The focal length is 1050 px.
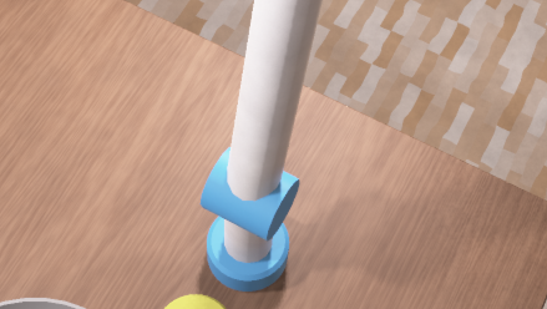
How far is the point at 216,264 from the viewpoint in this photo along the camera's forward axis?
0.951 meters

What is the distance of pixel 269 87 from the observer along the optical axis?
2.411 feet

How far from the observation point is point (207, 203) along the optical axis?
0.862 m

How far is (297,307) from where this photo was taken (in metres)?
0.969

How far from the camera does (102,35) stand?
1098 millimetres

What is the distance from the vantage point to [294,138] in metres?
1.051

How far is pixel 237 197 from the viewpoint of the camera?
84.6 centimetres

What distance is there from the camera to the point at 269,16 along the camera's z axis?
26.95 inches

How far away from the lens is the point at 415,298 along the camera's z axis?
3.204ft
